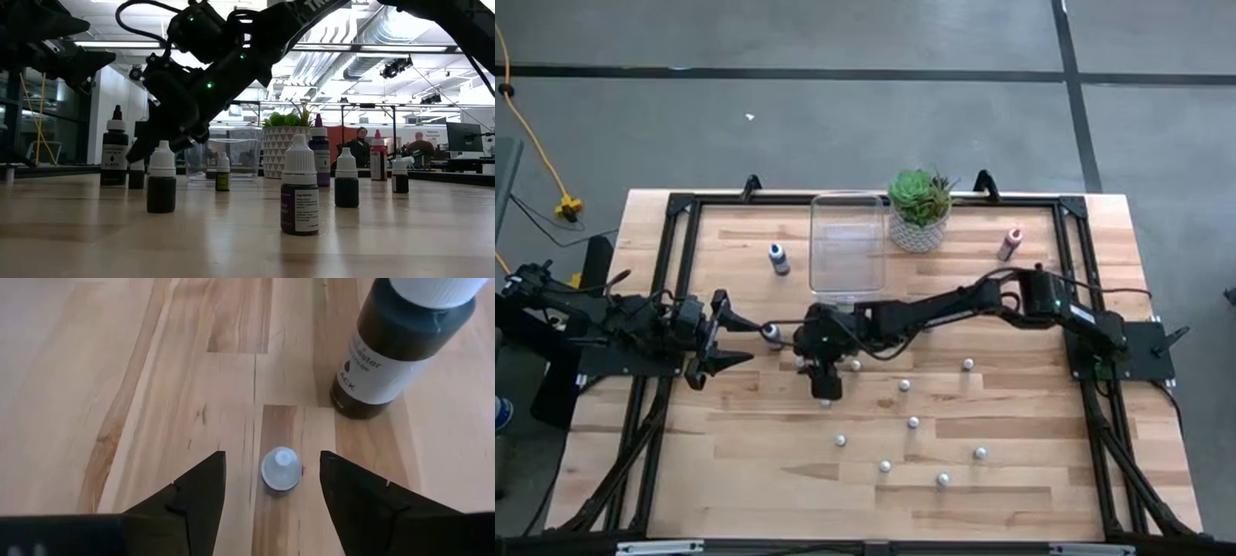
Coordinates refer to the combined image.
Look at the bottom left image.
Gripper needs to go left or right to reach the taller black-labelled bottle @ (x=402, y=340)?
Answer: Right
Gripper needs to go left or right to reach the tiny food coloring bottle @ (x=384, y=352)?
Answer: Right
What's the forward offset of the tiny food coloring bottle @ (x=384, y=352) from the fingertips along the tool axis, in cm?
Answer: 0.7 cm
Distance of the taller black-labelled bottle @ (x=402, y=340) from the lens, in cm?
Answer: 9.1 cm
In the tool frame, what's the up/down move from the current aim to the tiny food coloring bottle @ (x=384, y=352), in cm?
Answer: Up: 4.5 cm
